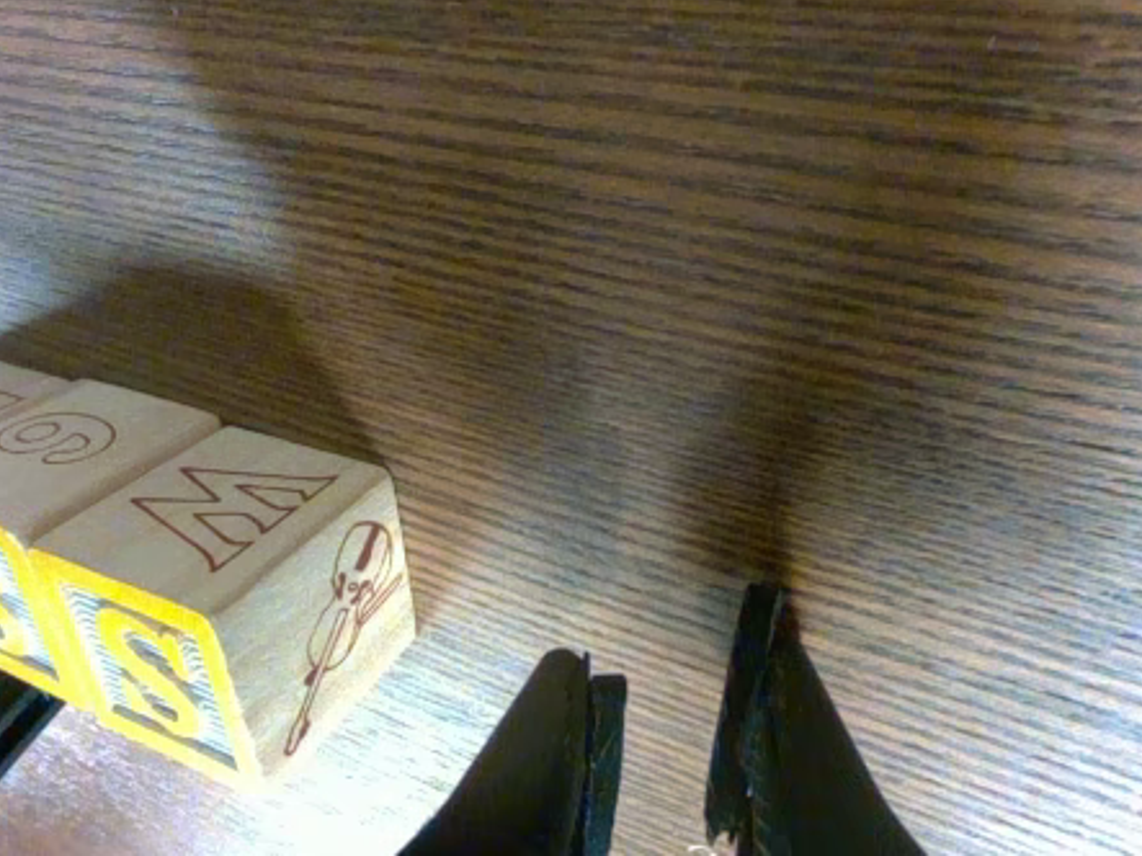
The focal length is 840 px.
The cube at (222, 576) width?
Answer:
4.3 centimeters
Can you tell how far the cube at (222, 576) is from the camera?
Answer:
9.1 centimeters
